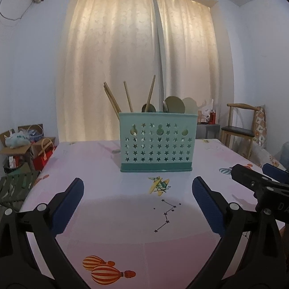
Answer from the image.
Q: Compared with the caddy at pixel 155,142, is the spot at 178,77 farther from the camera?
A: yes
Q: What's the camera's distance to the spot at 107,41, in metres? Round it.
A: 1.24 metres
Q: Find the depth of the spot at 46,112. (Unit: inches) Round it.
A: 45 inches
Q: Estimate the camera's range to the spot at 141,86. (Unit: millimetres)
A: 1490 millimetres
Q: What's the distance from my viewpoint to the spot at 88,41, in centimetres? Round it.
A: 119 centimetres
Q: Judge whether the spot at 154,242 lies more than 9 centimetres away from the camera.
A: yes
